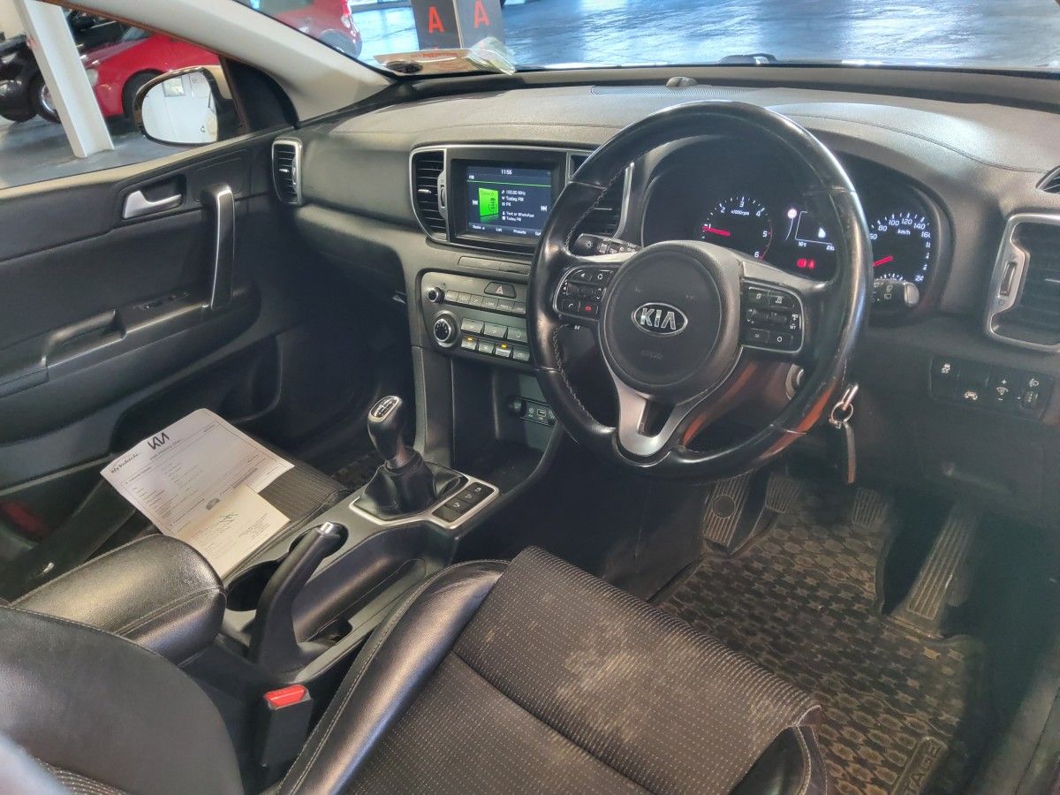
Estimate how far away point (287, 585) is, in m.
0.888
